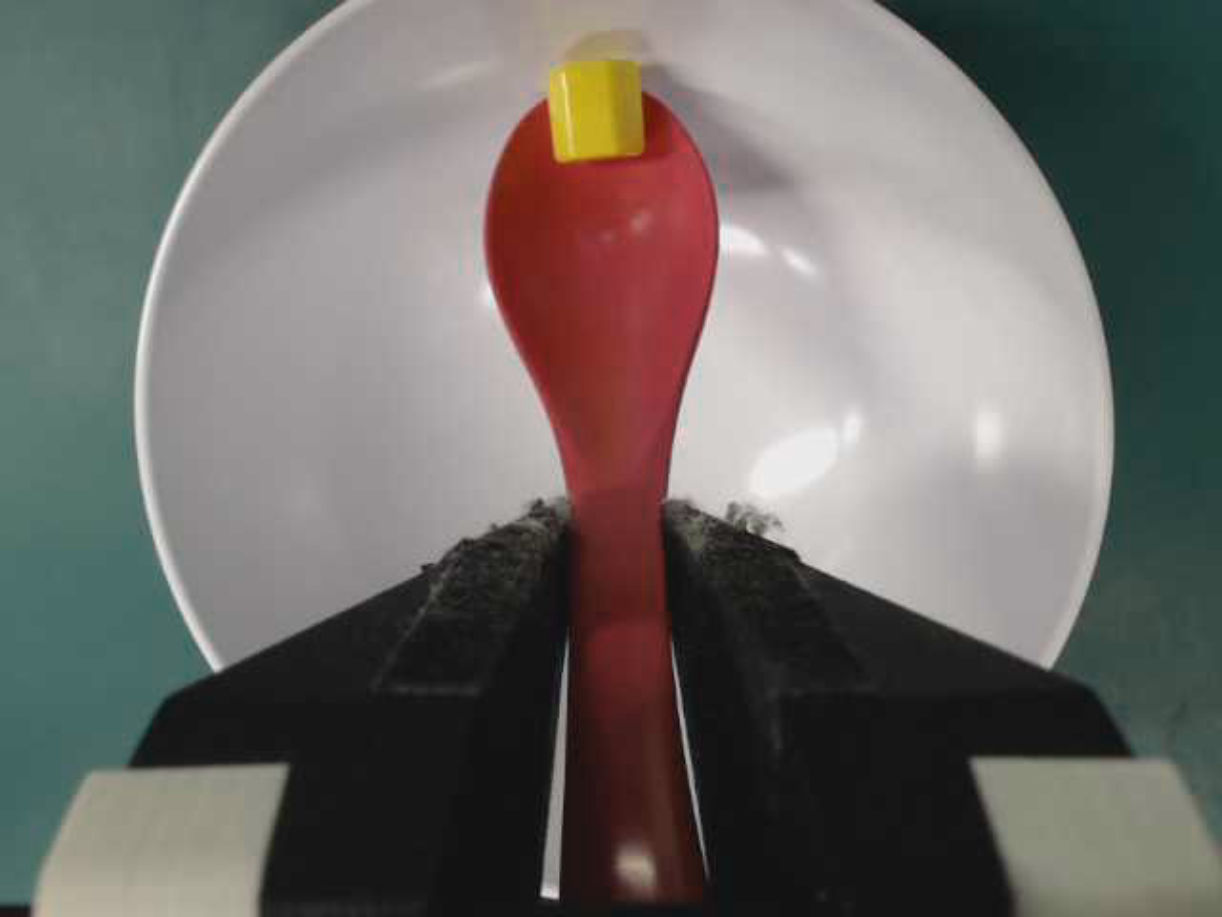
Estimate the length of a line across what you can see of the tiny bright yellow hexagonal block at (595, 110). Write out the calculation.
True size: about 1.2 cm
Edge pixels: (591, 62), (600, 157)
Apparent size = sqrt((600 - 591)^2 + (157 - 62)^2) = 95 px
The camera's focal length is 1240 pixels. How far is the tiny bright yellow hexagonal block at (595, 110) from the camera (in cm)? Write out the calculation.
Depth = focal length * true size / apparent size = 1240 * 1.2 / 95 = 15.7 cm
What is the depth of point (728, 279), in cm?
22.3
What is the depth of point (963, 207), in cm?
18.5
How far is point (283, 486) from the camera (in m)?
0.215
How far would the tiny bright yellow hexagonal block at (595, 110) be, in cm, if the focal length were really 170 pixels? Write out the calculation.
Depth = focal length * true size / apparent size = 170 * 1.2 / 95 = 2.1 cm
